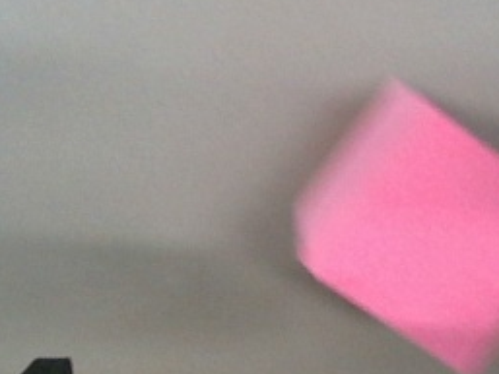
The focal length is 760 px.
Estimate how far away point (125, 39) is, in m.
0.262
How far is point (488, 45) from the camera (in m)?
0.272
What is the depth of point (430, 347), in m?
0.219
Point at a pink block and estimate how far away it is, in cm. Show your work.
Pixel: (418, 221)
Opposite edges: (371, 314), (492, 152)
Size in pixels = √((492 - 371)² + (314 - 152)²) = 202 px
True size ≈ 5.8 cm
Depth = focal length × true size / size in pixels = 760 × 5.8 / 202 = 21.8 cm
